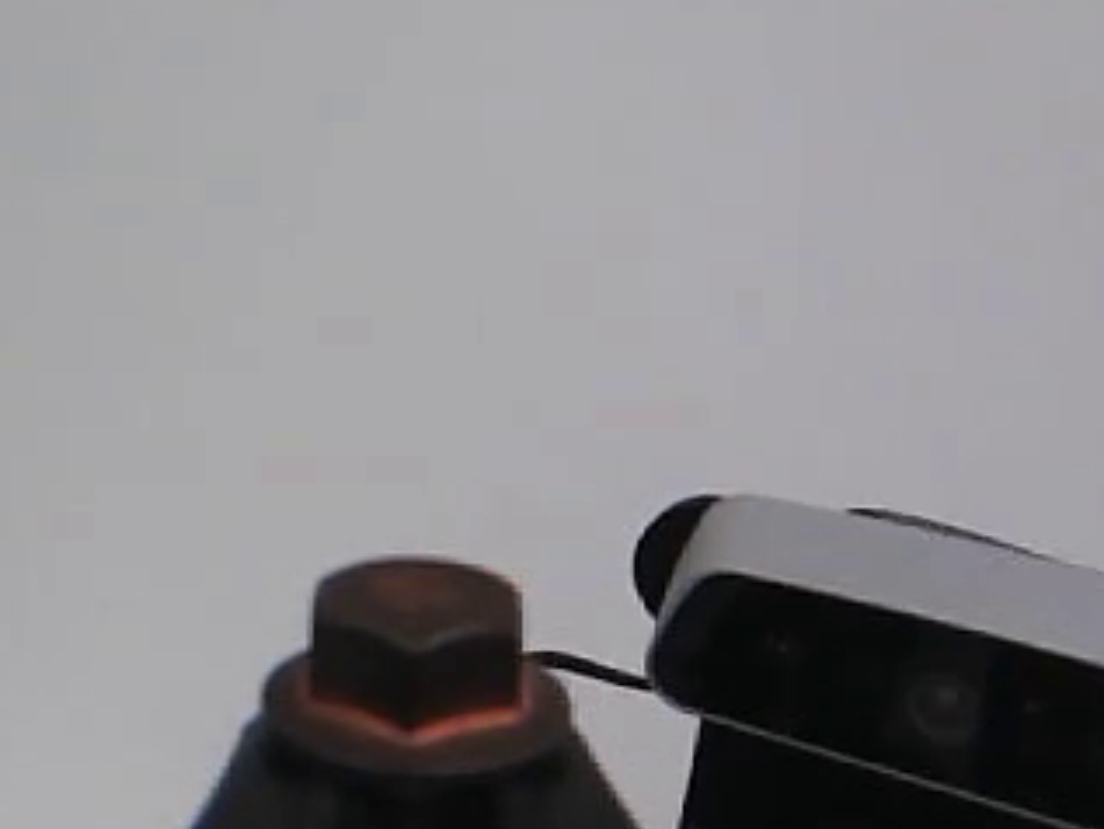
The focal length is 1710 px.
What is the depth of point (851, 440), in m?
0.663
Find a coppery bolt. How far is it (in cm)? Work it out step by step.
Location: (416, 635)
Edges: (311, 644), (520, 644)
Apparent span = 520 - 311 = 209 px
Real span: about 1.3 cm
Depth = focal length * real span / apparent span = 1710 * 1.3 / 209 = 10.6 cm
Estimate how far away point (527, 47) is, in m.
0.688
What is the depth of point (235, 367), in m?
0.745
